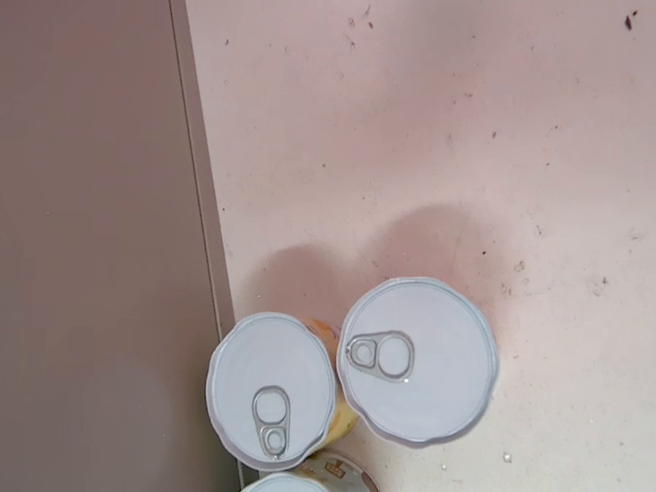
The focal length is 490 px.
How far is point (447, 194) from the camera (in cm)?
30.0
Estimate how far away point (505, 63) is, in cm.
30.0
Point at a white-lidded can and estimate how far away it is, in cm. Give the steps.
Location: (417, 354)
Endpoints: (337, 362), (498, 362)
Size in the image = 498 - 337 = 161 px
True size ~ 7.5 cm
Distance = focal length * true size / size in the image = 490 * 7.5 / 161 = 22.8 cm
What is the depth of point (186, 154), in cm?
35.0
